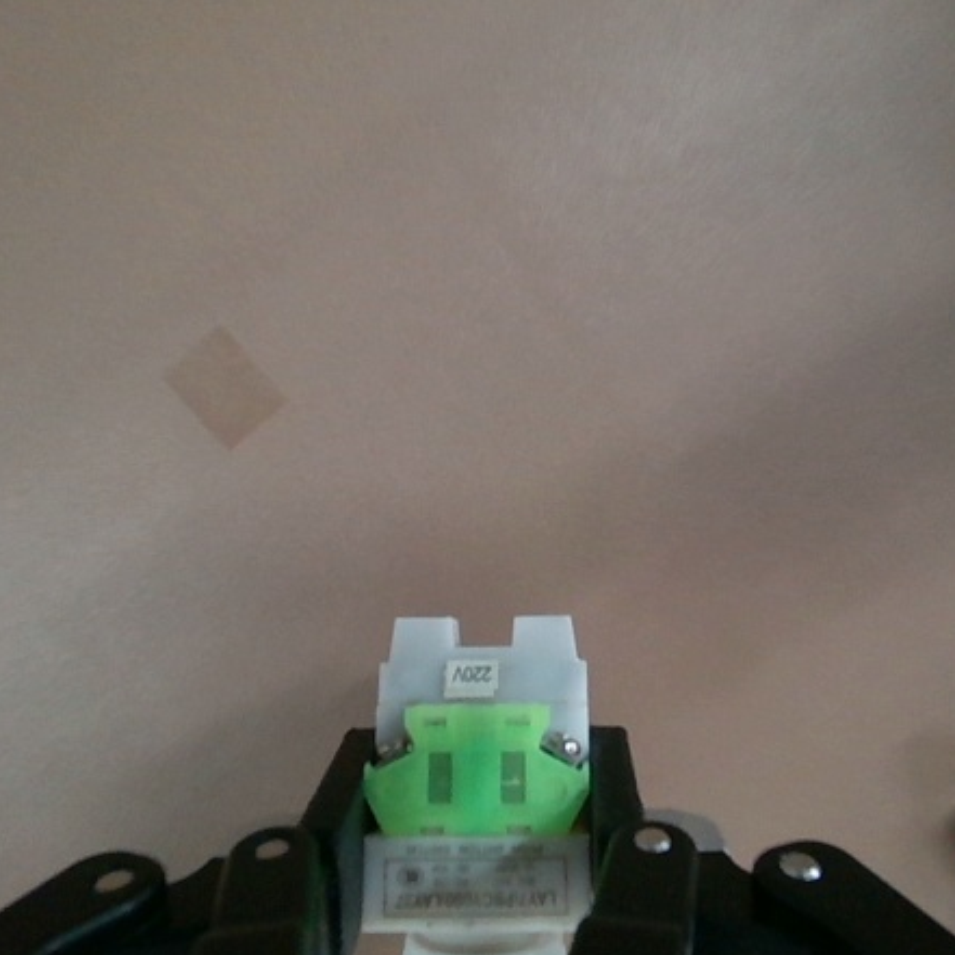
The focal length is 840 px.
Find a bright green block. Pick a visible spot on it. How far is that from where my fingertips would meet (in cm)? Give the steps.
Where the fingertips would meet: pixel (486, 774), depth ~ 16.4 cm
Bright green block: pixel (477, 774), depth ~ 13.6 cm
Ahead = object depth - fingertip depth = 13.6 - 16.4 = -2.8 cm
Right of the fingertips ~ 0.0 cm
Down from the fingertips ~ -1.1 cm
Distance = sqrt(ahead**2 + right**2 + down**2) = sqrt((-2.8)**2 + 0.0**2 + (-1.1)**2) = 3.0 cm
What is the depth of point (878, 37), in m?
0.250
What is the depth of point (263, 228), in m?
0.244
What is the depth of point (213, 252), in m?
0.244
